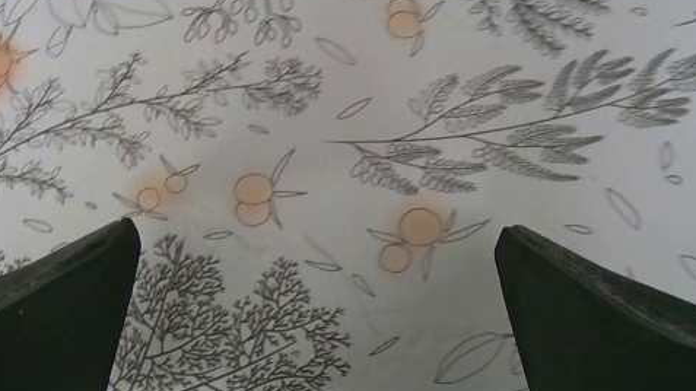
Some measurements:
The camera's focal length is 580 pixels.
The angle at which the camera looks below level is 81 degrees.
